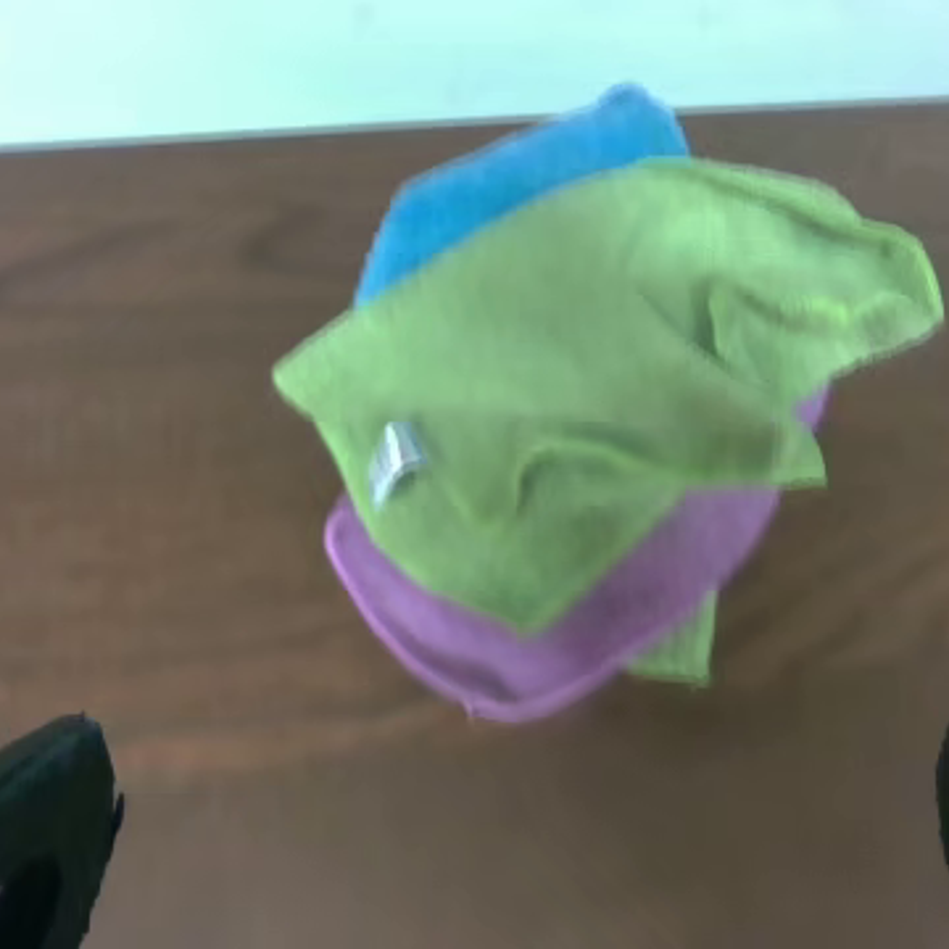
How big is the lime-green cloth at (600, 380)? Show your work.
Physical size ≈ 24.5 cm
Edge pixels: (359, 507), (894, 227)
Size in pixels = sqrt((894 - 359)^2 + (507 - 227)^2) = 604 px
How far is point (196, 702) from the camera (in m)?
0.323
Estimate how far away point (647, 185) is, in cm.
33.1
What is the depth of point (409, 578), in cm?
34.7
